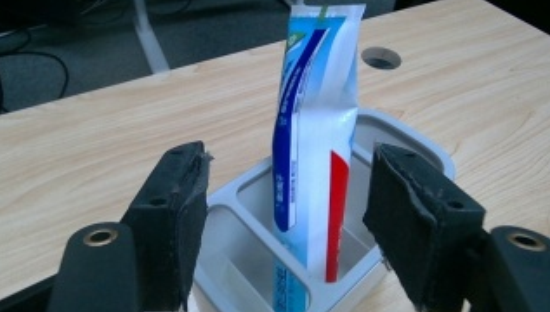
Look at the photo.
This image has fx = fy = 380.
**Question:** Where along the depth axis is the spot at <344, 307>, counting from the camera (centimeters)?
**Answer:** 22.2 cm

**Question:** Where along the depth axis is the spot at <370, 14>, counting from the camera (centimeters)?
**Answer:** 180.4 cm

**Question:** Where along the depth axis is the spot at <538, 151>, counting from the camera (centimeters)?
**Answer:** 38.6 cm

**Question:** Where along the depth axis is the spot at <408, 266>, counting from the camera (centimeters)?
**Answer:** 8.3 cm

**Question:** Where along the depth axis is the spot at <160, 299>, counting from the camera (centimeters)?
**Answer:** 7.6 cm

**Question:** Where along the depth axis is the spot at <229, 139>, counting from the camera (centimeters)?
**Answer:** 36.9 cm

